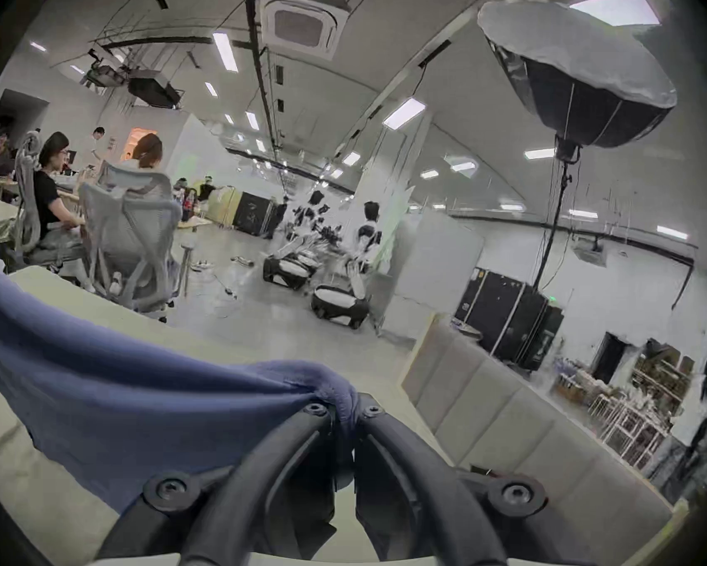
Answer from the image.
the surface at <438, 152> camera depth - 5969 millimetres
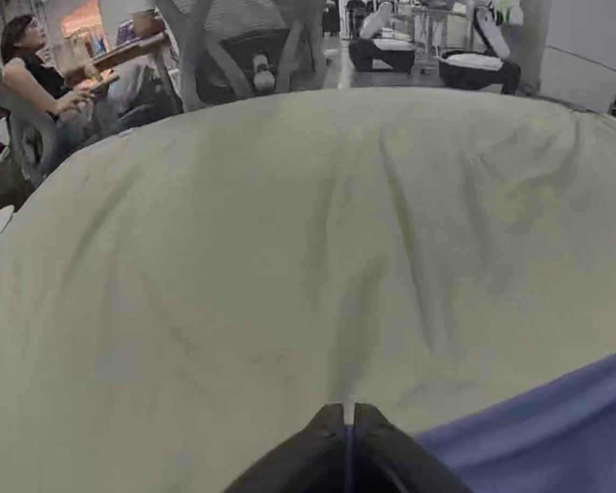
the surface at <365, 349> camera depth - 202 millimetres
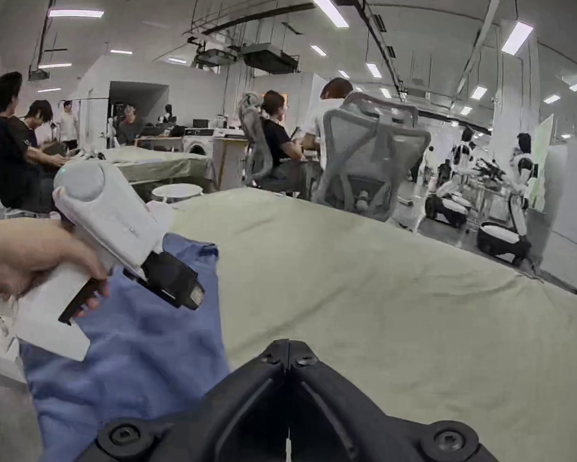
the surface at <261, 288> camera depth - 455 millimetres
